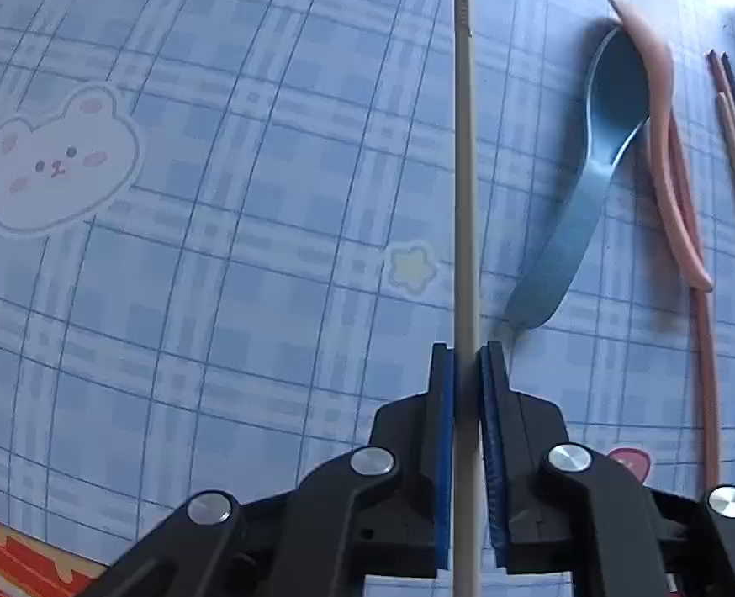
**What's the distance to pixel (372,525) from the camera position? I need it in m.**
0.075

**Determine whether pixel (727,431) is positioned at a distance of less than 0.32 m from the camera. Yes or no?**
Yes.

**Do you think pixel (127,475) or pixel (513,94) is closer to the camera?**
pixel (127,475)

